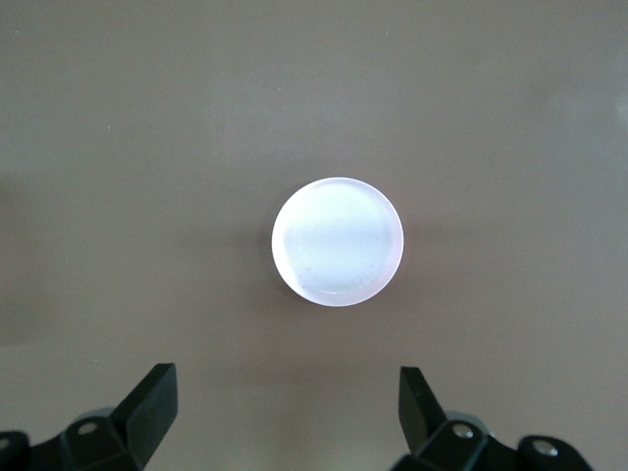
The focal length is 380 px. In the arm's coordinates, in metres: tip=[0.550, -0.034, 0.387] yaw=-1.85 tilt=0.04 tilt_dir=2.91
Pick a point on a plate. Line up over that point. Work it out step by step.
Plate: at (337, 231)
Spot straight below the gripper: (305, 237)
Gap right in the picture ≈ 0.045 m
Gap up in the picture ≈ 0.010 m
Picture right, in the arm's axes = (cos(yaw), sin(yaw)) = (cos(-1.85), sin(-1.85)) = (-0.276, -0.961)
Picture up, in the arm's axes = (-sin(yaw), cos(yaw)) = (0.961, -0.276)
Move = gap right · picture right + gap up · picture up = 0.045 · (-0.276, -0.961) + 0.010 · (0.961, -0.276) = (-0.003, -0.046) m
Goal = tip + move = (0.550, -0.034) + (-0.003, -0.046) = (0.547, -0.080) m
Distance to move = √((-0.003)² + (-0.046)²) = 0.046 m
Lined up already (within 0.02 m)? 0.046 ≥ 0.02, so no
